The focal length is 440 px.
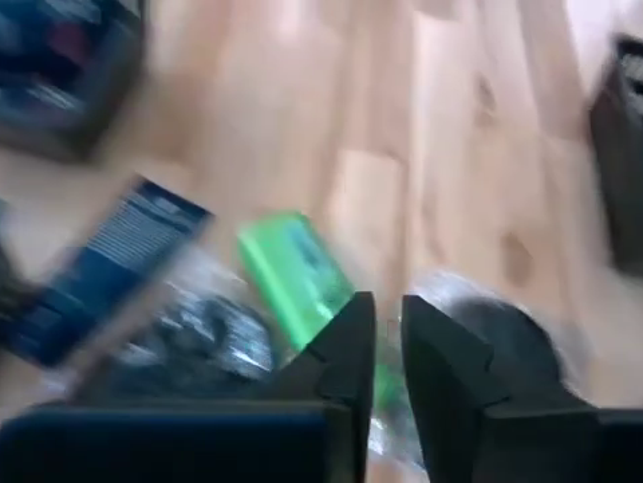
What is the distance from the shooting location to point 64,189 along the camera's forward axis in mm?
233

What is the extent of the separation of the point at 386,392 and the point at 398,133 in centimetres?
16.3

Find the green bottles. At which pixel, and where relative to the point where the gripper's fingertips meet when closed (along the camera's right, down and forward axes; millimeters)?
(298, 274), offset (-27, -5, 90)

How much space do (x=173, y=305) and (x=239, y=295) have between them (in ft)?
0.10

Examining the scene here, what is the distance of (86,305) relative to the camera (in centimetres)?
18.7

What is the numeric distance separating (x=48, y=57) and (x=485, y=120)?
0.26 metres

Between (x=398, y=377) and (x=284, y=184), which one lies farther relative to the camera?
(x=284, y=184)

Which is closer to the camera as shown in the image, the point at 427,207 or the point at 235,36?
the point at 427,207

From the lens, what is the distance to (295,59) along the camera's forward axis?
0.969 ft

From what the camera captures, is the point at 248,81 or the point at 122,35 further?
the point at 248,81

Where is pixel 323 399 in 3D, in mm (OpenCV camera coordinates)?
(0, 22, 59)

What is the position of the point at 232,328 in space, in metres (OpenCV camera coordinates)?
(-0.041, 0.040, 0.202)

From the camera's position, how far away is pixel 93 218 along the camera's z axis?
0.23 meters

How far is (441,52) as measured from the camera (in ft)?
1.03

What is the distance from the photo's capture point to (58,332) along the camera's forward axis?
0.586ft

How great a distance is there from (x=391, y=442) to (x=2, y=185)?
9.12 inches

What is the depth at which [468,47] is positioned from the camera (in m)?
0.32

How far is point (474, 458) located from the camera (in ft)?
0.19
